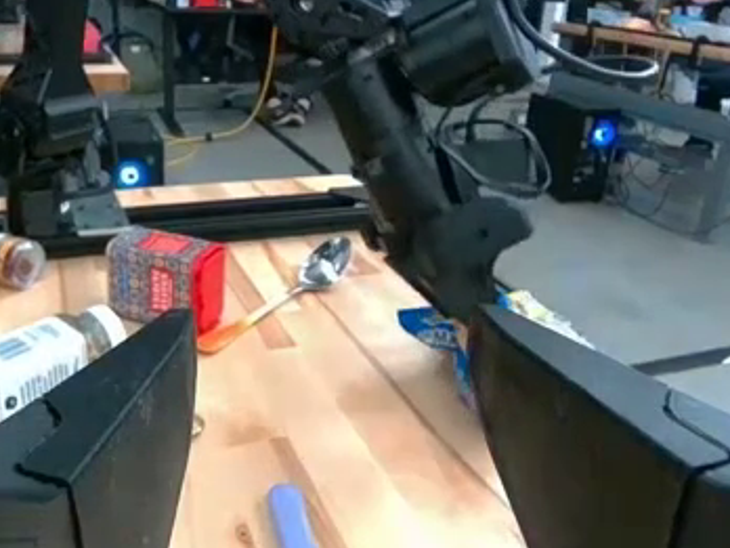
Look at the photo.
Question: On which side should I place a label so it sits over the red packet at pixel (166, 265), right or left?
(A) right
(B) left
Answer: B

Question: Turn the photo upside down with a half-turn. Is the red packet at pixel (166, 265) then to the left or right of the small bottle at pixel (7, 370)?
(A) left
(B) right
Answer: A

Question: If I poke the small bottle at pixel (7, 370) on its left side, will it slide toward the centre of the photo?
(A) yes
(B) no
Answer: A

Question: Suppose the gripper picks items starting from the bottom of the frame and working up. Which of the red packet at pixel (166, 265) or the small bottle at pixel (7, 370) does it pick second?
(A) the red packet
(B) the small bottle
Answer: A

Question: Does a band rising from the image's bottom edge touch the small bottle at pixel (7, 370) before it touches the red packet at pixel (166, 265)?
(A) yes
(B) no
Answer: A

